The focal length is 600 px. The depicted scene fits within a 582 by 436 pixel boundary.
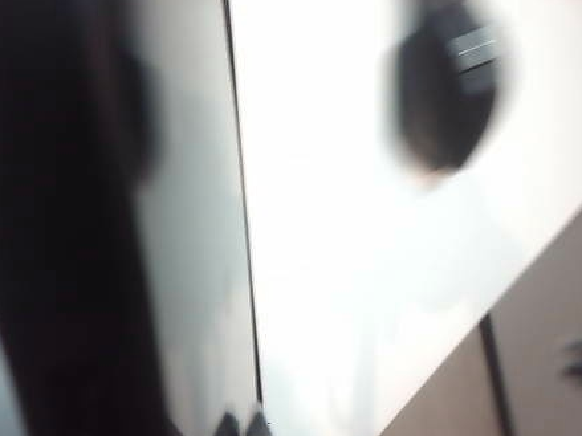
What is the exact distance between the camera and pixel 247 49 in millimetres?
226

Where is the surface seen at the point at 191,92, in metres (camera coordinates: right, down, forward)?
(-0.035, -0.045, 0.210)

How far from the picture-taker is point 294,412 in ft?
0.805

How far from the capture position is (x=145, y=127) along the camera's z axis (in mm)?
192

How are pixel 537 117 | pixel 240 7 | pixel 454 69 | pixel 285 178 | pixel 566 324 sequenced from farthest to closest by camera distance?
pixel 566 324 → pixel 537 117 → pixel 454 69 → pixel 285 178 → pixel 240 7

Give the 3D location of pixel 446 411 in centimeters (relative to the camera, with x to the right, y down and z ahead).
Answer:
(51.5, 64.3, 204.2)

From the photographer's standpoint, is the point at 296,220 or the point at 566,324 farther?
the point at 566,324

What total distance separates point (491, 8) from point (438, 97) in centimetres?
21.2

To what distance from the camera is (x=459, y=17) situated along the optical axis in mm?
306

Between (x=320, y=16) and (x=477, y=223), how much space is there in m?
0.222

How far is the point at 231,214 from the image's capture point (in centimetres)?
21.7

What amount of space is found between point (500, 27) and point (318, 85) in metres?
0.296

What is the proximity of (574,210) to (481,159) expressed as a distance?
292 millimetres

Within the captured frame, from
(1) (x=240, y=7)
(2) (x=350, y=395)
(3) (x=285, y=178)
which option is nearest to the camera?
(1) (x=240, y=7)

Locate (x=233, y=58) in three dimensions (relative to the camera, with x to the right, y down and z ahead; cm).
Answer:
(-2.1, -5.9, 22.0)

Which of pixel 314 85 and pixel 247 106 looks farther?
pixel 314 85

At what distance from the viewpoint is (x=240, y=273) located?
22.2 centimetres

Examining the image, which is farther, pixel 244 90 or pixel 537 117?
pixel 537 117

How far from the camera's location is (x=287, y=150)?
9.73 inches

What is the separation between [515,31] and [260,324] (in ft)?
1.377

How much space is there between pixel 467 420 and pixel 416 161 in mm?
2046

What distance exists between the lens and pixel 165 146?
199mm

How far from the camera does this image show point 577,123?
72.4cm
